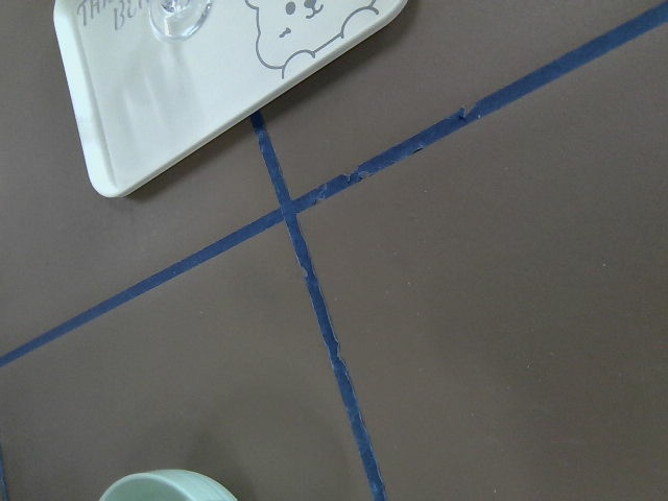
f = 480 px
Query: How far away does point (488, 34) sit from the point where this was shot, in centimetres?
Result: Around 27.8 centimetres.
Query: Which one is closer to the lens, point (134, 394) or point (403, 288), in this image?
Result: Looks like point (403, 288).
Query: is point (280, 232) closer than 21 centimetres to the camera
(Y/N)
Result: N
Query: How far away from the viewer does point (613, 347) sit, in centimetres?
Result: It's roughly 24.3 centimetres from the lens.
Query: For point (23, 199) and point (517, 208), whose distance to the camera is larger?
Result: Point (23, 199) is the farther one.
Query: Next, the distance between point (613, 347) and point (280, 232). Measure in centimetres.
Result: Around 21.1 centimetres, point to point.
